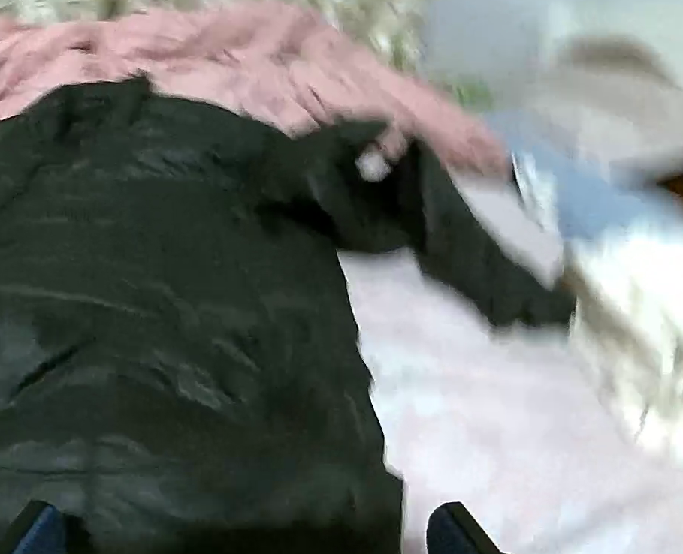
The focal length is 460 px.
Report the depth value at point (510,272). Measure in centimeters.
35.8
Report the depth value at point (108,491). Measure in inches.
4.3
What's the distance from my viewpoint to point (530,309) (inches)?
12.4
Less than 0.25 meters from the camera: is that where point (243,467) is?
yes
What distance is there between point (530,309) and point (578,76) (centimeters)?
93.9
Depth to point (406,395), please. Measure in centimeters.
23.1
